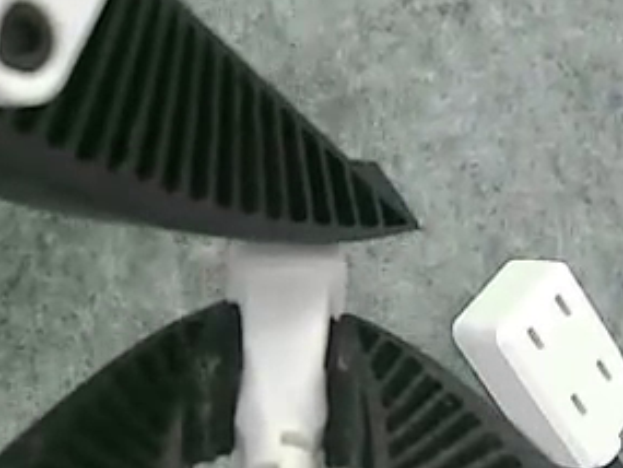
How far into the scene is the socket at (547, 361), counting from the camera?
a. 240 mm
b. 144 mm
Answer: a.
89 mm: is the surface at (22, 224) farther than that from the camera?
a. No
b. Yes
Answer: b.
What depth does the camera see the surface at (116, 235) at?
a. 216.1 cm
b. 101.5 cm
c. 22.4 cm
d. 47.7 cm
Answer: c.
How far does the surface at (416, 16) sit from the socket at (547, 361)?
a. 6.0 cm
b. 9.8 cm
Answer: b.
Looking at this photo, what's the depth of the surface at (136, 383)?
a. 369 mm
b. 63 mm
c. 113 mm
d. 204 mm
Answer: c.
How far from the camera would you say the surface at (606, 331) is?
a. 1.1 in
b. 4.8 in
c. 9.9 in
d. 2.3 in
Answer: c.
